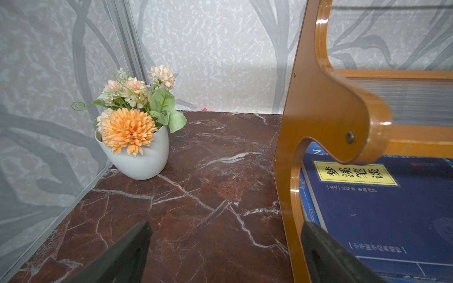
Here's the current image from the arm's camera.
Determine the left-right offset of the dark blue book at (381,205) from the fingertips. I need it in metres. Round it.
Should be 0.17 metres right.
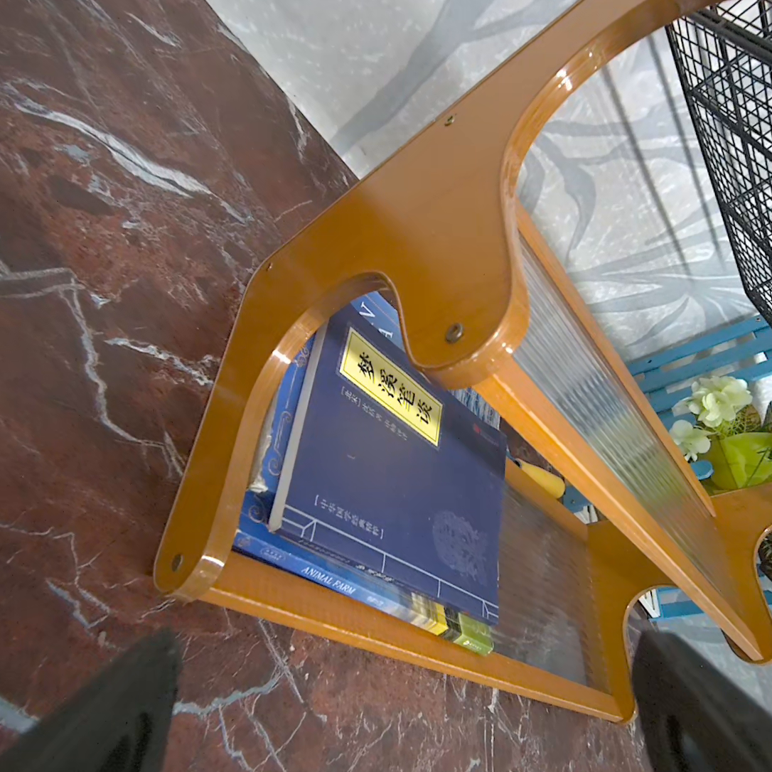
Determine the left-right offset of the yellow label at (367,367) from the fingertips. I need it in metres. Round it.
Should be 0.02 metres left.
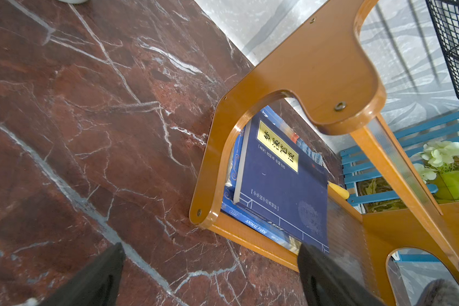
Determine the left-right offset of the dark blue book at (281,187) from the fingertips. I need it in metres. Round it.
Should be 0.09 metres right.
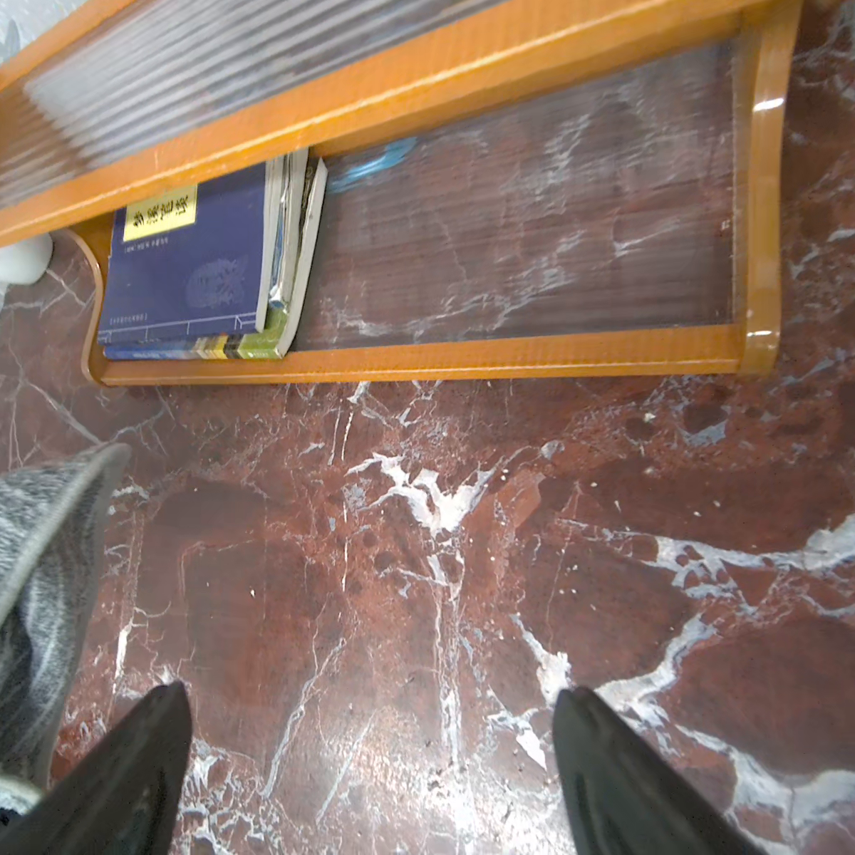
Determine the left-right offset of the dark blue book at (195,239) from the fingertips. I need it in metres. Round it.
Should be 0.14 metres left.
